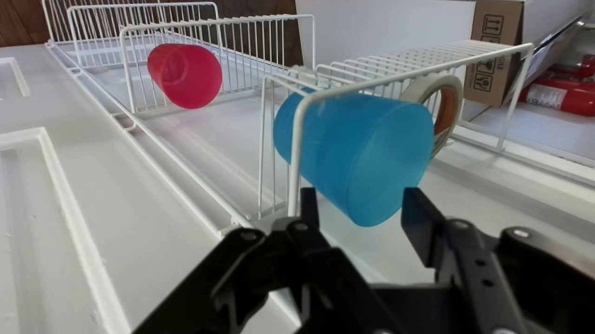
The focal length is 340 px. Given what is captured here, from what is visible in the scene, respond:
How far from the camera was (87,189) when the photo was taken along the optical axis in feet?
1.095

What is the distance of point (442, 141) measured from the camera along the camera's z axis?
375 millimetres

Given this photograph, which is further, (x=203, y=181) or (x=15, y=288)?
(x=203, y=181)

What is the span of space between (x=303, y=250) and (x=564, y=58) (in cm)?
153.0

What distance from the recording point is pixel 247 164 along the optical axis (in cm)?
38.8

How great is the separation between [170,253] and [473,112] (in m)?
1.102

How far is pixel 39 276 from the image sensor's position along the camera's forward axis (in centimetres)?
24.2

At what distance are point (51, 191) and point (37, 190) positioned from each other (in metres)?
0.016

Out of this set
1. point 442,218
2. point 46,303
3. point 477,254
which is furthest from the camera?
point 46,303

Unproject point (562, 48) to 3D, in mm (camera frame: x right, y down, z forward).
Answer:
(859, -398, 1119)

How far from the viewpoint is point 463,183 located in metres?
0.348

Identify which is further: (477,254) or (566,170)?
(566,170)

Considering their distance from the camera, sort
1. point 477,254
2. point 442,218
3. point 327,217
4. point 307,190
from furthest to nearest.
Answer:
point 327,217
point 307,190
point 442,218
point 477,254

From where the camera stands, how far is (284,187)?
34.6 cm

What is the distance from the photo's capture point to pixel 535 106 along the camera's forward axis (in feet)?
3.859

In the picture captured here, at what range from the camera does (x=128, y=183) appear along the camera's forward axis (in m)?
0.342

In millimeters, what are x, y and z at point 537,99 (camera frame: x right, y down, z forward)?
(807, -240, 1160)

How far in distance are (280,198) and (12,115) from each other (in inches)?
17.99

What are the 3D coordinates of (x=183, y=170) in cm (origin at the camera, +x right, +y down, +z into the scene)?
(-12.8, 0.1, 37.4)

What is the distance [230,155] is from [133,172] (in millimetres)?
107

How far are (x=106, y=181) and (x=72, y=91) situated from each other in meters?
0.365

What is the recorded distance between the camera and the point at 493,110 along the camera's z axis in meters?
1.120

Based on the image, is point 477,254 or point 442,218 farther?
point 442,218
